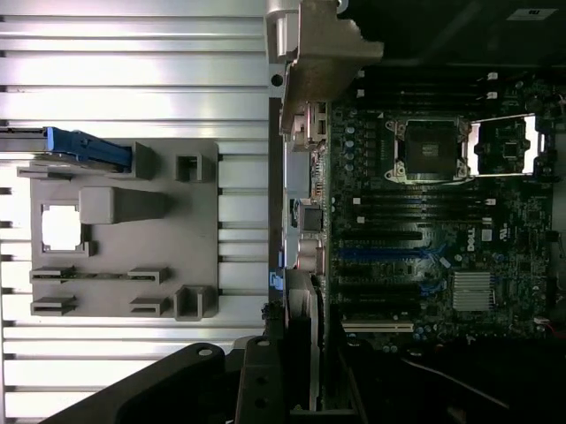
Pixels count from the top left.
Estimate how far from the lens point (26, 181) is. Give it in inches. Number only.
Answer:
16
Depth of the motherboard located at (441, 202) from the viewer in inches? Number only.
Answer:
15
Please tell me the depth of point (34, 392) as seen from the camera. Give it in inches. Number only.
Answer:
17
Taking depth into account, what's the distance between point (26, 181) and the motherboard located at (441, 202) in inches? Number only.
Answer:
19
depth of point (36, 241)
Give it in inches. Number only.
Answer:
16
Checking: how far is point (179, 347) from my camera right now in inches? Number only.
Answer:
16
Work out how far point (367, 309) is from the camera's viewpoint. Give it in inches. Number only.
Answer:
16
